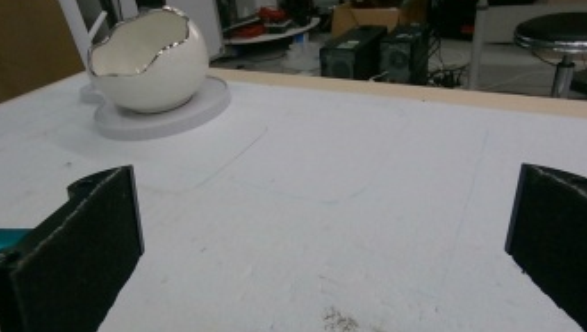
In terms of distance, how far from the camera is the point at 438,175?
0.31 metres

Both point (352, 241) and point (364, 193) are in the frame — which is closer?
point (352, 241)

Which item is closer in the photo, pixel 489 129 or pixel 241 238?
pixel 241 238

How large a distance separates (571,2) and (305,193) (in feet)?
9.24

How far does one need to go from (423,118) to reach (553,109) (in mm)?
126

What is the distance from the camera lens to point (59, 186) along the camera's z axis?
354mm

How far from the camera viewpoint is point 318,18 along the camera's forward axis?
3.15m

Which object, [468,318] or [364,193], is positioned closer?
[468,318]

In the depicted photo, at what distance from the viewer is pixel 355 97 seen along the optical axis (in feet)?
1.50

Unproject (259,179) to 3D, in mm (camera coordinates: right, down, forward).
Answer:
(-29, 11, 333)

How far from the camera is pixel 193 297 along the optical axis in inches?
9.12

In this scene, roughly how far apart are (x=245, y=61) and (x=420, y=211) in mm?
2770

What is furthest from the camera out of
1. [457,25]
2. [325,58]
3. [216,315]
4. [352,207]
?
[457,25]

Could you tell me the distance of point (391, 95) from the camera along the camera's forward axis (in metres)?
0.46

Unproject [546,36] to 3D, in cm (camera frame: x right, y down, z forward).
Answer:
(86.2, -44.1, 133.7)

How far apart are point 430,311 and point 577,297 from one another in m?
0.15

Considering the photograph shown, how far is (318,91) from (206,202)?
233 mm

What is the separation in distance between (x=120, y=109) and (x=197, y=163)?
0.17 m

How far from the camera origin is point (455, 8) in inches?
99.41

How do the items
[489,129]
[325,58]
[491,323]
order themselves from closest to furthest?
[491,323]
[489,129]
[325,58]

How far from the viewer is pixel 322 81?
52.9 centimetres

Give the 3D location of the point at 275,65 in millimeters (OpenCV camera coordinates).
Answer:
(-127, -713, 2731)

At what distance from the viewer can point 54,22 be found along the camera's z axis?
1.47 metres
